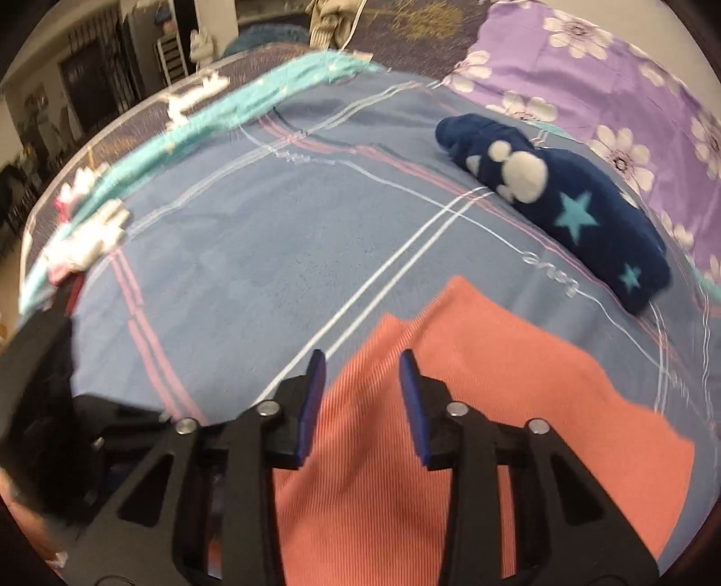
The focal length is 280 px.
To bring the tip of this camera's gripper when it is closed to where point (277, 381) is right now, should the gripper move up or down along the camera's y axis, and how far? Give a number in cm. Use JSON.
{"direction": "down", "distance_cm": 2.5}

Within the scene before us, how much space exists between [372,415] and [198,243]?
9.30 inches

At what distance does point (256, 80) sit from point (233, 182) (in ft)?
1.232

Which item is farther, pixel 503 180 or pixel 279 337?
pixel 503 180

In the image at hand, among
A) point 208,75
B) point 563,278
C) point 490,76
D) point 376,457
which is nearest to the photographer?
point 376,457

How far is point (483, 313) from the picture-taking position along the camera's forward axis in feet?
0.609

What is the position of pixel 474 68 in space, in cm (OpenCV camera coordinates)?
(35.9, -69.5, 63.2)

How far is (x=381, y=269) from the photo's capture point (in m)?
0.213

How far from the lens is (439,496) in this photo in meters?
0.119

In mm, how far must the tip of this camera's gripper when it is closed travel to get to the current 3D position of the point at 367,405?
40

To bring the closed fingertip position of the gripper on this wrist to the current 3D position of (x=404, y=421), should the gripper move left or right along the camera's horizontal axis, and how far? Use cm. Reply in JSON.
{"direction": "right", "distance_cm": 2.3}

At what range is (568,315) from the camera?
0.187 metres

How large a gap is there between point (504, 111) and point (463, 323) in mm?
772

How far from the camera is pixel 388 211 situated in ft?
0.835

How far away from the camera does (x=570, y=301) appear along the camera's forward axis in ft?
0.644

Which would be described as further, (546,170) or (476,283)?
(546,170)

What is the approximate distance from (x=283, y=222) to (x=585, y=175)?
33.3cm

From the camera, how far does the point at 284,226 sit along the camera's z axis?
9.83 inches

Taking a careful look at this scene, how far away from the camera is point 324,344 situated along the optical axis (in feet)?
0.583

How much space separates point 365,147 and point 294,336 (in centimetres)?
28.3

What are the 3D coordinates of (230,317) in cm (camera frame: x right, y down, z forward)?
(-10.1, 2.5, 19.2)

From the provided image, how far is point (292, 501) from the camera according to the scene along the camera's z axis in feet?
0.383

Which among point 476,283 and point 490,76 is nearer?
point 476,283

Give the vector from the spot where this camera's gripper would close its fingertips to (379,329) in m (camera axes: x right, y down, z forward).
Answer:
(0.009, -0.009, 0.041)

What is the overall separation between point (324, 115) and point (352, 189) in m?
0.280

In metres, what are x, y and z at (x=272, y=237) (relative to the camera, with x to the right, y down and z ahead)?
(-0.083, -0.043, 0.242)

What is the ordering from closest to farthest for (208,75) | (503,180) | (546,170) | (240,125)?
(546,170) → (503,180) → (240,125) → (208,75)
